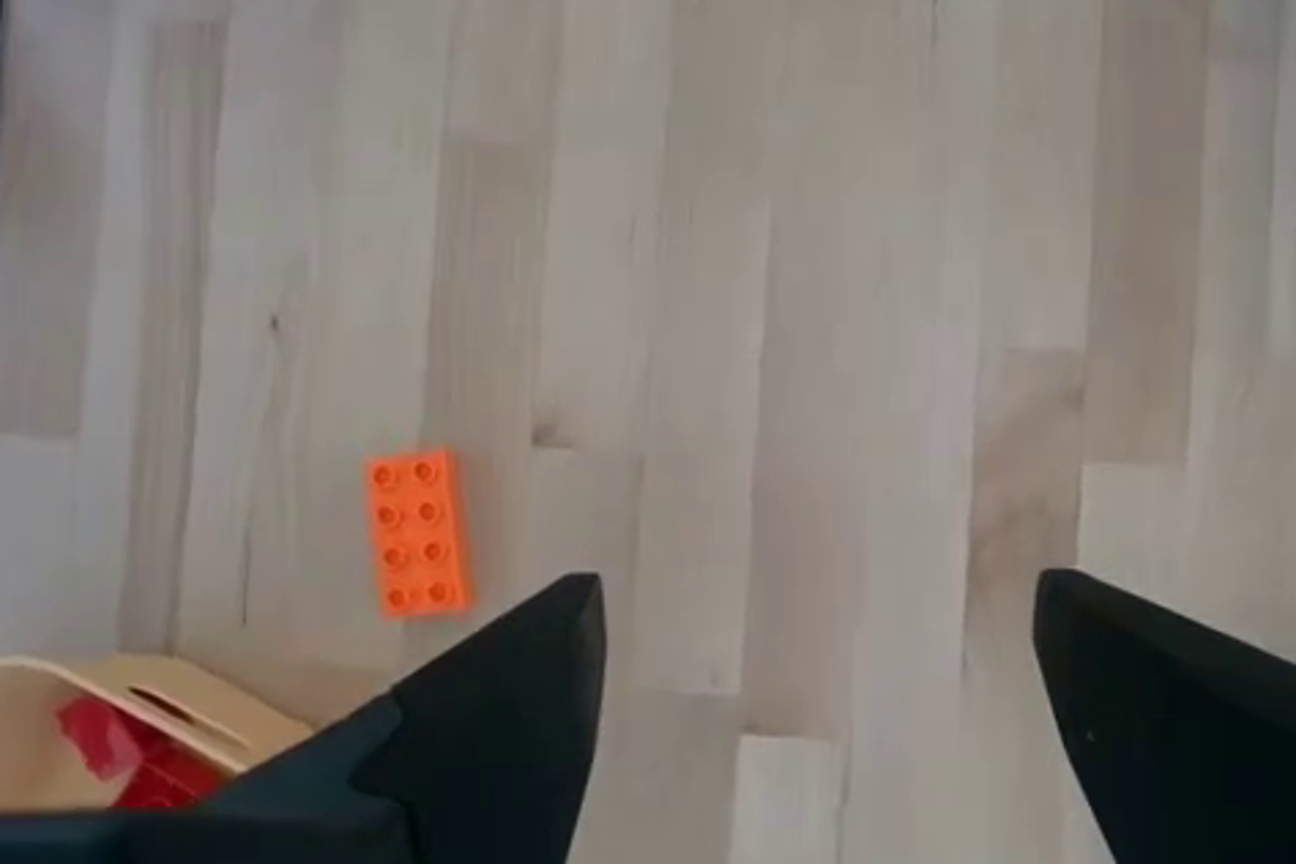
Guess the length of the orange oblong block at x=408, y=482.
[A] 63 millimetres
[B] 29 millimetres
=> A
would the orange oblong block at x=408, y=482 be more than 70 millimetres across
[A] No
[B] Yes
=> A
